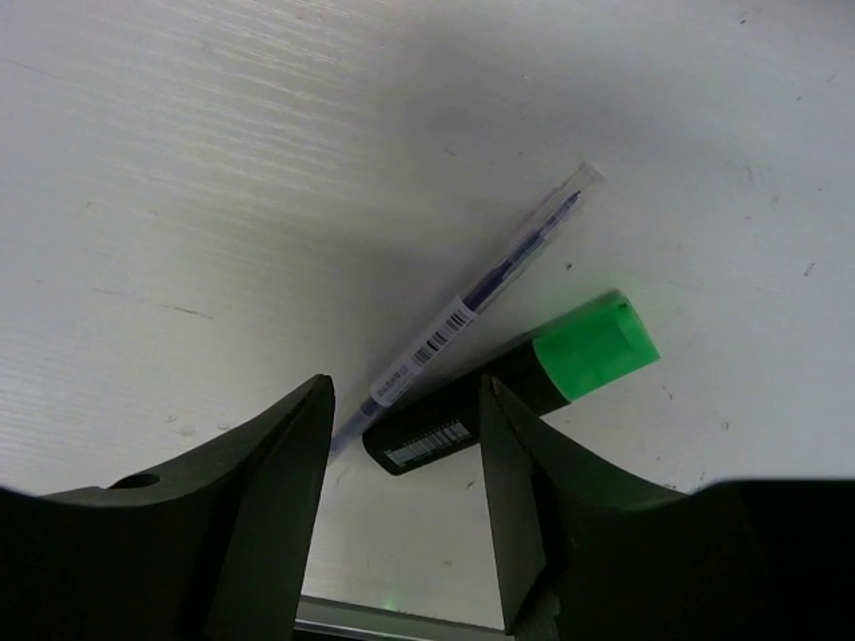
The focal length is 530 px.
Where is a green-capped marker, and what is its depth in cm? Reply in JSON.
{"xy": [535, 381], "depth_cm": 16.9}
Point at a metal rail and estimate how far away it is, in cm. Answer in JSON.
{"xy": [388, 617], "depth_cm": 27.6}
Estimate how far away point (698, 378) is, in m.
0.18
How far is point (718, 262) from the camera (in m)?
0.16
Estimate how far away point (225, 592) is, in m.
0.07
